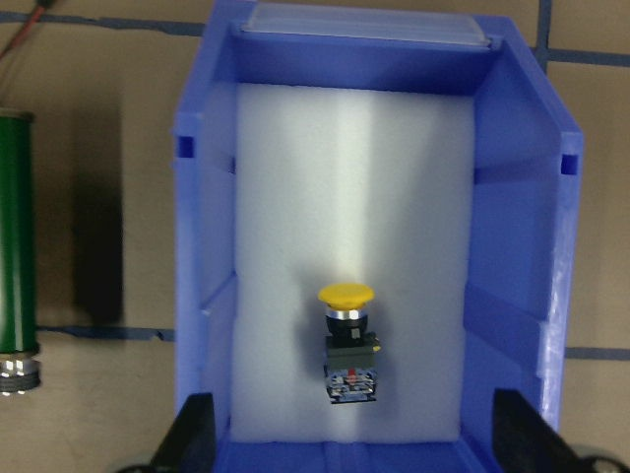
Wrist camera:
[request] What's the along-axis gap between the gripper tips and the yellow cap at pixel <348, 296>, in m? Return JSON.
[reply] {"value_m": 0.164}
